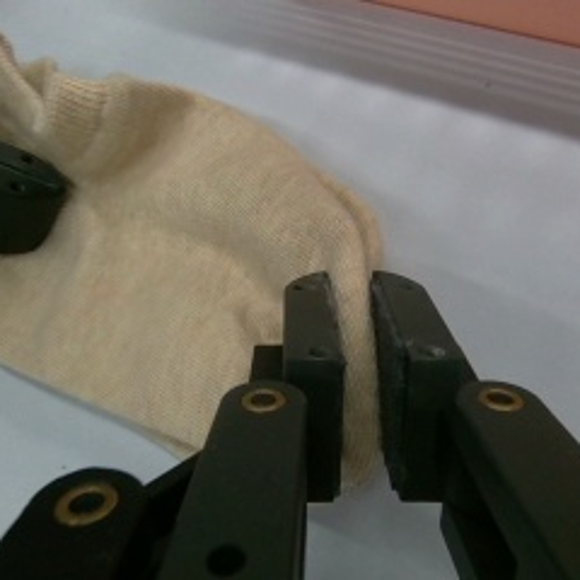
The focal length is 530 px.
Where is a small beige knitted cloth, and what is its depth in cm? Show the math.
Position in the image: (129, 312)
Endpoints: (82, 396), (223, 105)
Span in pixels = √((223 − 82)² + (396 − 105)²) = 323 px
Real span ≈ 7.4 cm
Distance = focal length × real span / span in pixels = 530 × 7.4 / 323 = 12.1 cm
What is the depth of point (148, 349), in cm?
10.7
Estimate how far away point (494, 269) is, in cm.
12.3
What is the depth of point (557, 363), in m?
0.112
